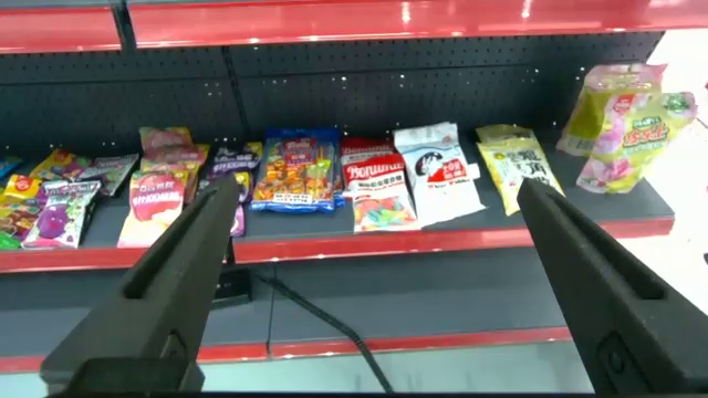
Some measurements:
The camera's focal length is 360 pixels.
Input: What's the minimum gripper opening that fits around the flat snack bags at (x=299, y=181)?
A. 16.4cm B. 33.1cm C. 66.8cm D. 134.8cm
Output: A
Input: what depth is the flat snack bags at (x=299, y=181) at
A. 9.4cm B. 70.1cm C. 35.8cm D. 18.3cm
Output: B
